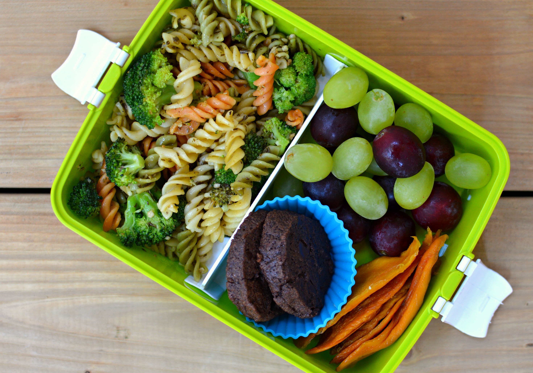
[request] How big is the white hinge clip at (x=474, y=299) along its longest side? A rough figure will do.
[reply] ~37mm
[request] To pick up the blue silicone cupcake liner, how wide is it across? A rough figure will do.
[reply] ~65mm
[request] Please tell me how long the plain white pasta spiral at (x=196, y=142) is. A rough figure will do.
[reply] ~44mm
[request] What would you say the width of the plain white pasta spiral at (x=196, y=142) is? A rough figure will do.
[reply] ~9mm
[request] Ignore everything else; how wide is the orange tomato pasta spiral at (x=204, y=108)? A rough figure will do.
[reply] ~9mm
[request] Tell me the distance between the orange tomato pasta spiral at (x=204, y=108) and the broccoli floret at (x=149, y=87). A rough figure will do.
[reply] ~28mm
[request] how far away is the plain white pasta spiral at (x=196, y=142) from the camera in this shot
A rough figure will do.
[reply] ~198mm
